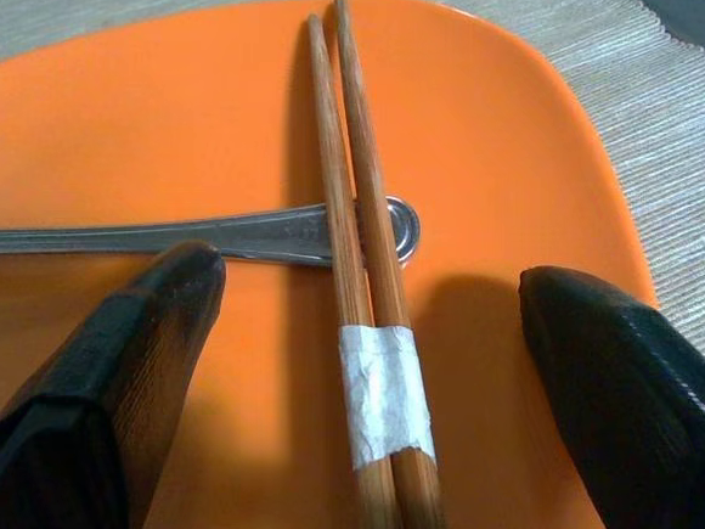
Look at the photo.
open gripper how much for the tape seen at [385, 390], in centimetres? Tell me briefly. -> Maybe 1.3 cm.
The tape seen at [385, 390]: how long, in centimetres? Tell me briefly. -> around 2.1 cm
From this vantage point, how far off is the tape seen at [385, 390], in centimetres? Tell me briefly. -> Roughly 8.1 cm from the viewpoint.
